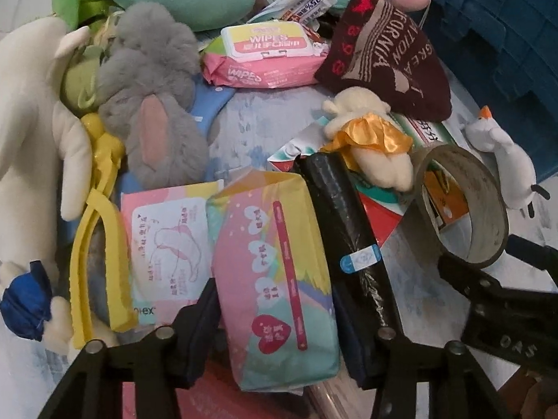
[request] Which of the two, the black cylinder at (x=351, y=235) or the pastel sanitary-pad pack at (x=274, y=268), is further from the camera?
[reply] the black cylinder
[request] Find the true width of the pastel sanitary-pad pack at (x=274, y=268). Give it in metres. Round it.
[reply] ~0.04 metres
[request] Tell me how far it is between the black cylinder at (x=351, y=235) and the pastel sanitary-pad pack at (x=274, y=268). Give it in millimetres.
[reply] ~61 millimetres
